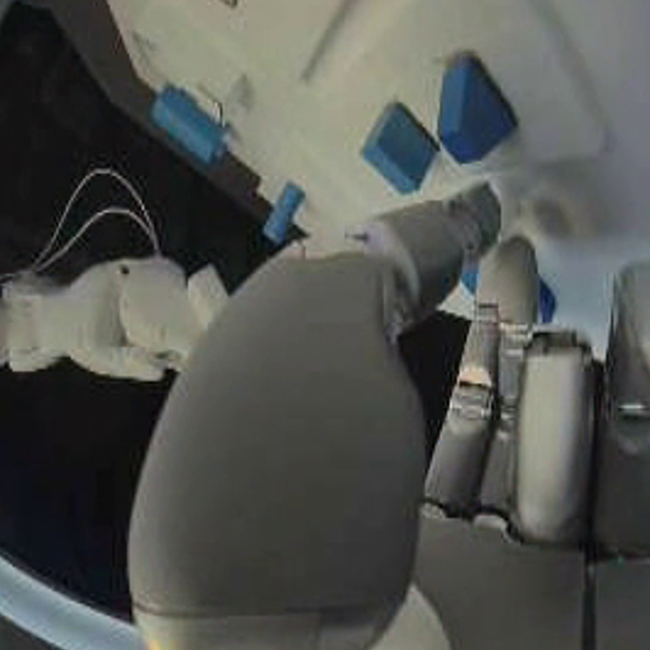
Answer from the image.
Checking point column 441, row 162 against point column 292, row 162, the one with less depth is point column 441, row 162.
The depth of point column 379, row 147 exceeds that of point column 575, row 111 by 4.4cm.
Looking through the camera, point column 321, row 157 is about 19.3cm away.
